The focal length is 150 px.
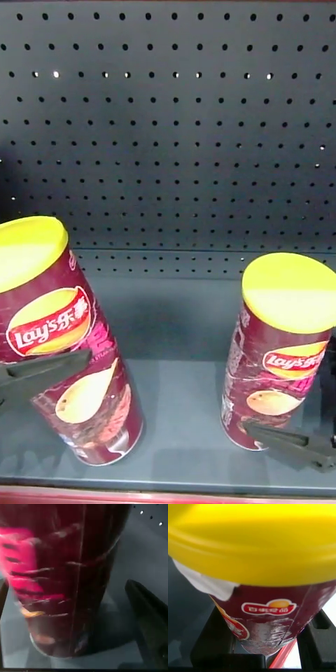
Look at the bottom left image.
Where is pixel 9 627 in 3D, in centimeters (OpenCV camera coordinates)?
(-9.0, 4.9, 17.3)

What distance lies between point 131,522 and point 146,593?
28.7 cm

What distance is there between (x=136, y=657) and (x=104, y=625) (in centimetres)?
4.6

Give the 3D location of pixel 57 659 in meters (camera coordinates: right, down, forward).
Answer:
(-0.028, 0.076, 0.158)

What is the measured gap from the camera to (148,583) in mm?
241

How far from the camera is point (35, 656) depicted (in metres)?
0.157

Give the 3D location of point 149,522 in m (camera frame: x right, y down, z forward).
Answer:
(0.123, -0.128, 0.319)

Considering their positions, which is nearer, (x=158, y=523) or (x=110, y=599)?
(x=110, y=599)

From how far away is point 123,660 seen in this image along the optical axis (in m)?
0.167

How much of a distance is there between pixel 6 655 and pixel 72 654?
7.3 cm

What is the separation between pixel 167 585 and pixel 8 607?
224mm

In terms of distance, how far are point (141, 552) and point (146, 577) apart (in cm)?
6.0

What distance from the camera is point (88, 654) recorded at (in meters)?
0.167

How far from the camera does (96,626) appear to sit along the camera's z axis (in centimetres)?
18.9

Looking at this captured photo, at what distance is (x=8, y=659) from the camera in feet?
0.494

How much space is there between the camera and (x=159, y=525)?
0.301 metres

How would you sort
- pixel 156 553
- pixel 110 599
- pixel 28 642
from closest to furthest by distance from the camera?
pixel 28 642 < pixel 110 599 < pixel 156 553

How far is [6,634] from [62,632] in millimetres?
95

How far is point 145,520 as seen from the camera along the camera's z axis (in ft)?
1.064

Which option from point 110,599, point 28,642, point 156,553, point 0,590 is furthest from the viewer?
point 156,553

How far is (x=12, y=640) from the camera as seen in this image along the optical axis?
0.163m

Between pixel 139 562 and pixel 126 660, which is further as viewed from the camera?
pixel 139 562
